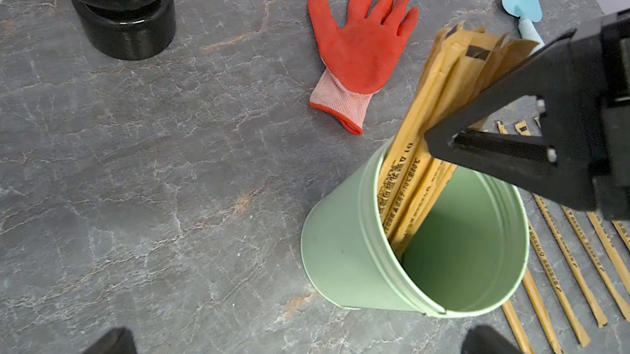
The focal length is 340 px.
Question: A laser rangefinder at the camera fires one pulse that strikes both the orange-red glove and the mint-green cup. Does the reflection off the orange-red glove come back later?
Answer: Yes.

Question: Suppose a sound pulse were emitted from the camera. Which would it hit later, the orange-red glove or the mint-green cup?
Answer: The orange-red glove.

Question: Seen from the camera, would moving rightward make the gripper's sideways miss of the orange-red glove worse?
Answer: No.

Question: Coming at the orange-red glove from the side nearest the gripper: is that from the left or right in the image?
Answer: Left.

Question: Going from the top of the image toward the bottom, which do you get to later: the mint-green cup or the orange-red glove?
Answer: The mint-green cup.

